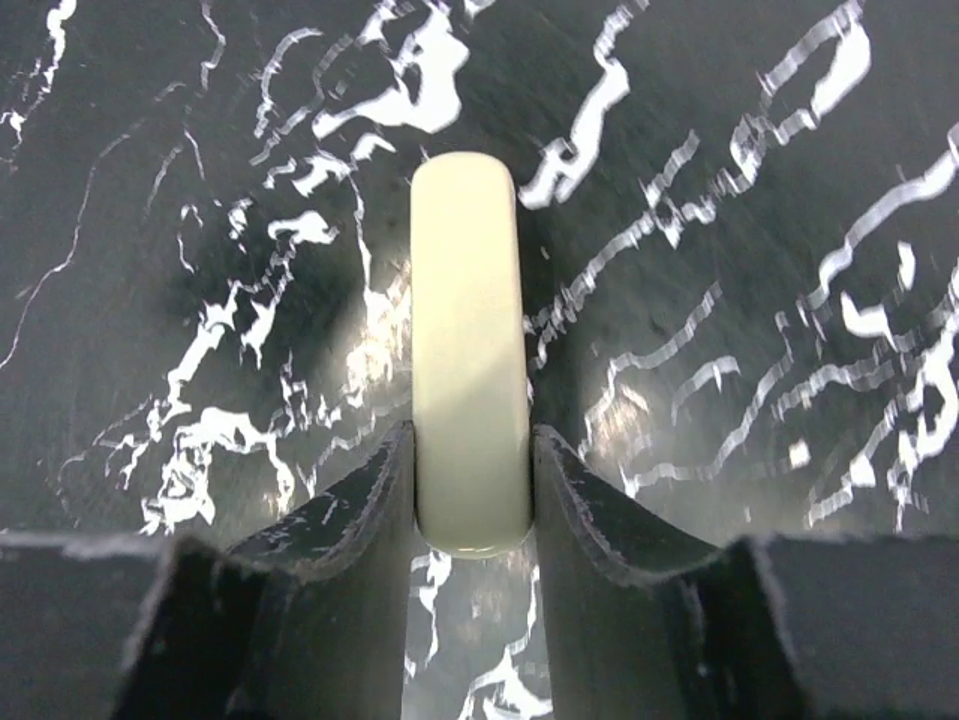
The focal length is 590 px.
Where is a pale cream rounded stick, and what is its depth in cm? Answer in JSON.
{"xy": [471, 413], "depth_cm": 13.7}
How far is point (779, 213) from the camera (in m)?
0.185
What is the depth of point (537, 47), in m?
0.187
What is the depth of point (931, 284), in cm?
18.3
